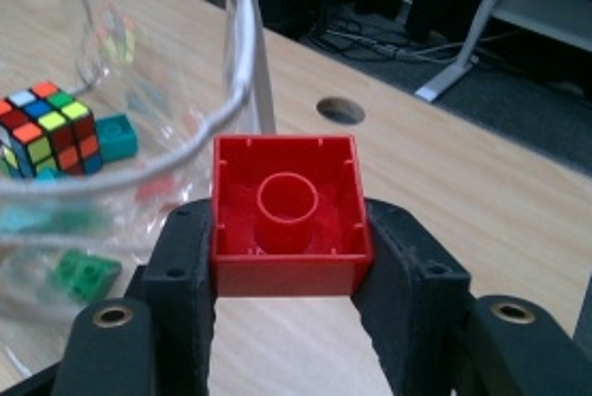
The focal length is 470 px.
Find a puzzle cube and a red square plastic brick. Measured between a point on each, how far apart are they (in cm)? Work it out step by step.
Puzzle cube: pixel (39, 123), depth: about 31.8 cm
Red square plastic brick: pixel (289, 240), depth: about 9.4 cm
Offset in the image plane: about 16.3 cm
Depth offset = 31.8 - 9.4 = 22.4 cm
Distance = sqrt(offset in the image plane^2 + depth offset^2) = sqrt(16.3^2 + 22.4^2) = 27.7 cm
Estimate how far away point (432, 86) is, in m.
1.759
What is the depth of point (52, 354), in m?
0.266
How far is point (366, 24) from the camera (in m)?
2.146
